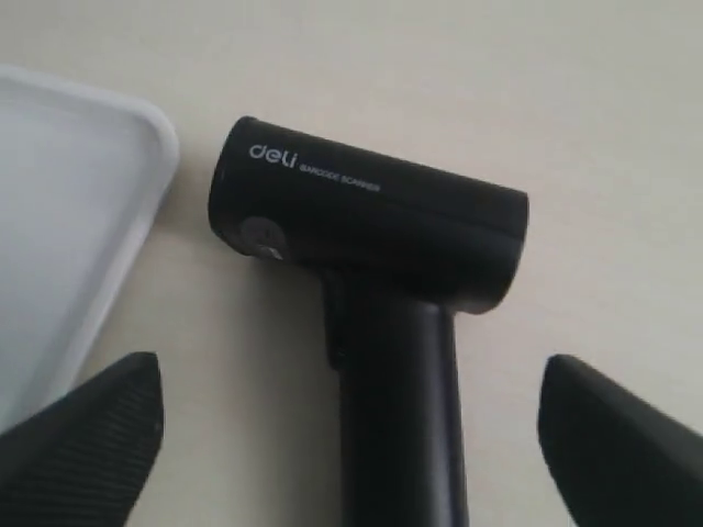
* **camera-nearest of pixel (313, 172) and pixel (578, 463):** Pixel (578, 463).
* **estimated depth of pixel (577, 141):** 242 mm.
* **nearer the camera, pixel (610, 463) or pixel (465, 257):** Pixel (610, 463).
* **range to pixel (491, 440):** 197 mm.
* **estimated depth of pixel (278, 160):** 163 mm.
* **d(pixel (578, 463), pixel (610, 463)):** 11 mm.
